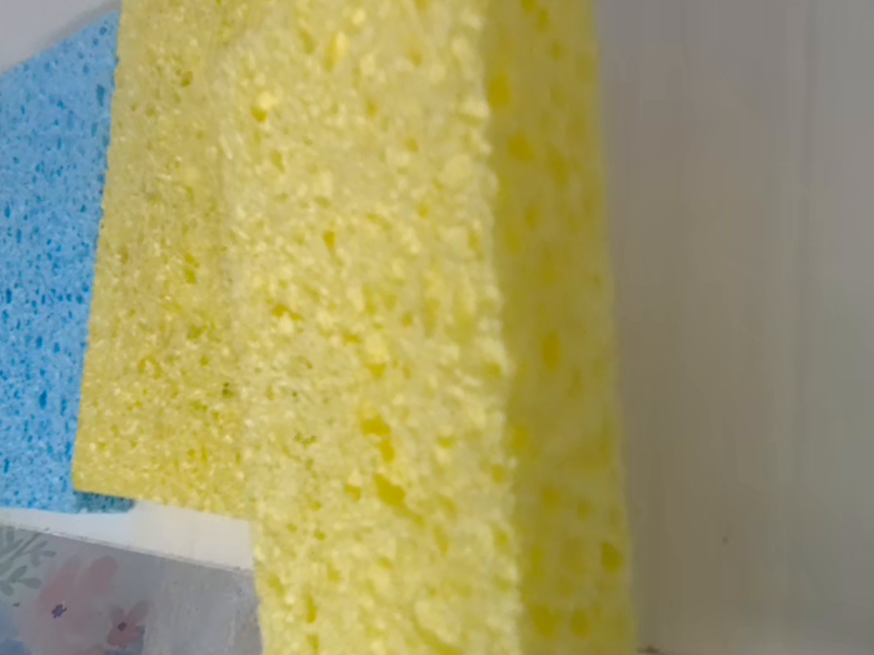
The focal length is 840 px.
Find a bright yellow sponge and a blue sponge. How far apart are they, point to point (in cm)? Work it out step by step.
Bright yellow sponge: pixel (406, 96), depth ~ 9.8 cm
Blue sponge: pixel (48, 101), depth ~ 23.2 cm
Offset in the image plane ~ 12.9 cm
Depth offset = 23.2 - 9.8 = 13.4 cm
Total distance = sqrt(offset in the image plane**2 + depth offset**2) = sqrt(12.9**2 + 13.4**2) = 18.6 cm
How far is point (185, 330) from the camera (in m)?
0.181
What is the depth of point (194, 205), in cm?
18.4
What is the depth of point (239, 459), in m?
0.169
